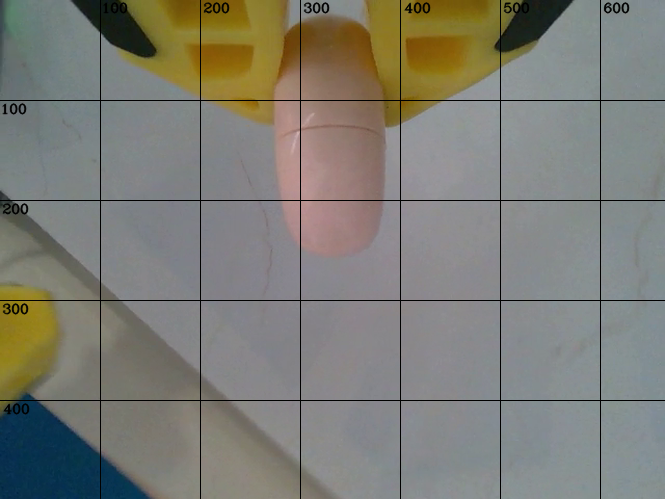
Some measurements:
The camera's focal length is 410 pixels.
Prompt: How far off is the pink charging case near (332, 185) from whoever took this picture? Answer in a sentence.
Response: The picture puts the pink charging case near (332, 185) at a depth of 2.7 in.

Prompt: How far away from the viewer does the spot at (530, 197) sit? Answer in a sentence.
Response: Relative to the camera, the spot at (530, 197) sits at a depth of 9.4 in.

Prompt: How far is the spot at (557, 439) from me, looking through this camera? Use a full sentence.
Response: The distance between the camera and the spot at (557, 439) comes out to 13.2 in.

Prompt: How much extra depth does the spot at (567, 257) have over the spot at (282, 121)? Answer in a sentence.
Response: With the spot at (282, 121) set to zero depth, the spot at (567, 257) sits at 7.1 in.

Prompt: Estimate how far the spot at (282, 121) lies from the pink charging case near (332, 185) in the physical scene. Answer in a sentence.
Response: The pink charging case near (332, 185) and the spot at (282, 121) sit about 0.5 in from each other.

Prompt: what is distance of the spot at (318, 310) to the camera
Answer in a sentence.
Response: The spot at (318, 310) lies at roughly 14.7 in from the camera.

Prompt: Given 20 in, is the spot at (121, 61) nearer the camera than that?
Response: Yes.

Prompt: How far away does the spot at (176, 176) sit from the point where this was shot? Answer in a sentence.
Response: Seen from the camera, the spot at (176, 176) lies at a depth of 13.9 in.

